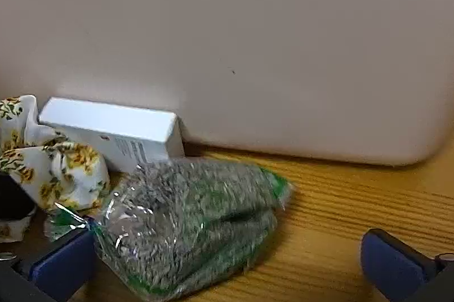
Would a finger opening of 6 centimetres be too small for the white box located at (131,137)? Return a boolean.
false
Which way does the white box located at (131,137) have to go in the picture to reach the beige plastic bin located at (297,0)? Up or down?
up
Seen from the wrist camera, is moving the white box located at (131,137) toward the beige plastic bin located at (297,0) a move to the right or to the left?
right
